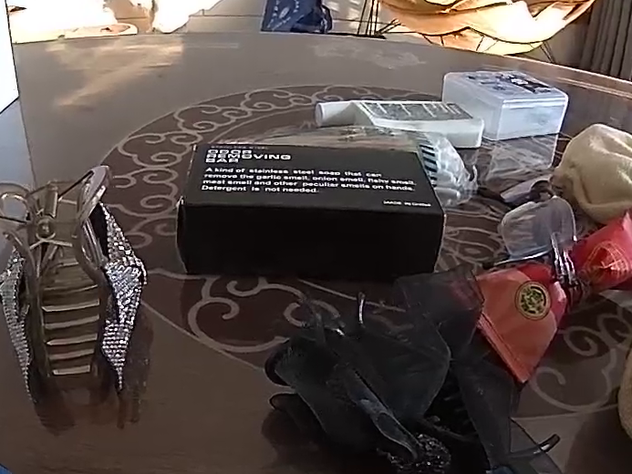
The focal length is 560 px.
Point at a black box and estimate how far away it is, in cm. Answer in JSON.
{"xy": [310, 210], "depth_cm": 21.7}
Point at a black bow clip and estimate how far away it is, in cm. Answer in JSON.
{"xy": [370, 383], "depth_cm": 15.5}
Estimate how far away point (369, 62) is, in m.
0.500
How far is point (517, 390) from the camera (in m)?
0.177
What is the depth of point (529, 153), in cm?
35.0
